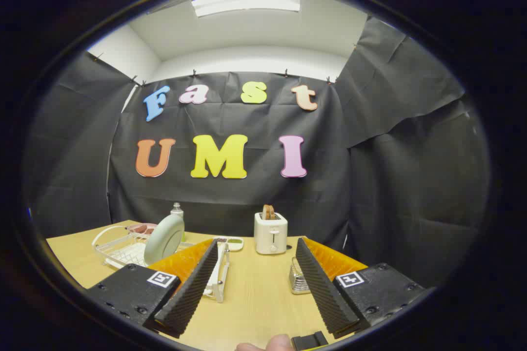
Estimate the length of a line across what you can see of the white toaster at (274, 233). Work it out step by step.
True size ≈ 13.0 cm
Edge pixels: (253, 233), (287, 233)
Apparent size = 287 − 253 = 34 px
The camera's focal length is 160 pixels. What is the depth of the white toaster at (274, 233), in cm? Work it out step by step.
Depth = focal length × true size / apparent size = 160 × 13.0 / 34 = 61.2 cm
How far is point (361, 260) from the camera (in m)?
0.680
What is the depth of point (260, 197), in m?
0.928
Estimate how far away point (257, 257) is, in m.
0.533
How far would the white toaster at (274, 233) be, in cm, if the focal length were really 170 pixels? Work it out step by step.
Depth = focal length × true size / apparent size = 170 × 13.0 / 34 = 65.0 cm
